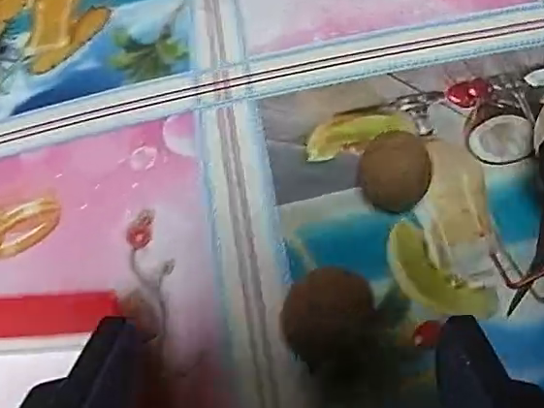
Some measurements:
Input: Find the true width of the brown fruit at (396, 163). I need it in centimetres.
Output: 2.1
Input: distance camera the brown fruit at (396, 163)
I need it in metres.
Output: 0.168
